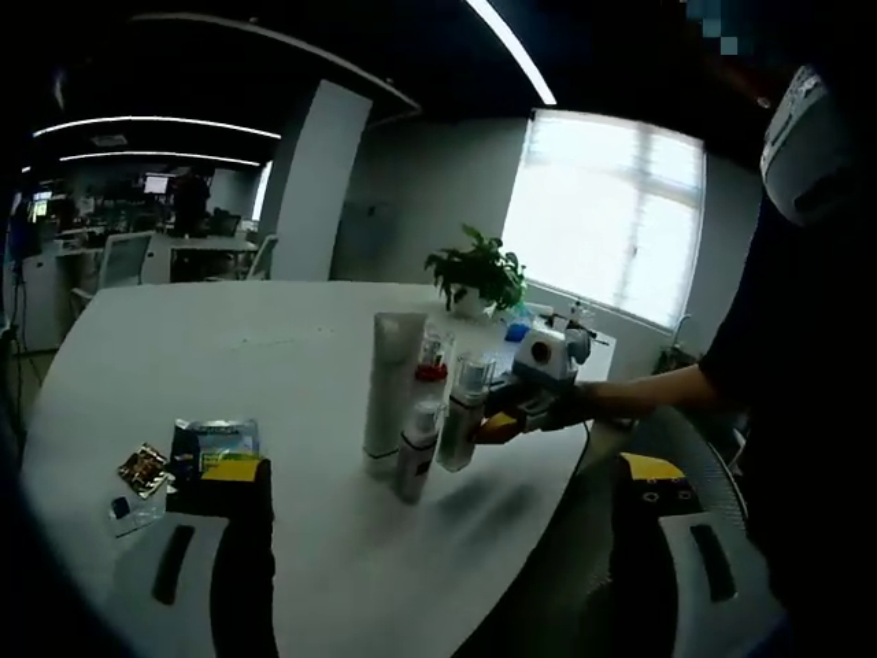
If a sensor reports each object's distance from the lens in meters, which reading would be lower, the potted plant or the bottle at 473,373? The bottle
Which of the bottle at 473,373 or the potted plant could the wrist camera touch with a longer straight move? The potted plant
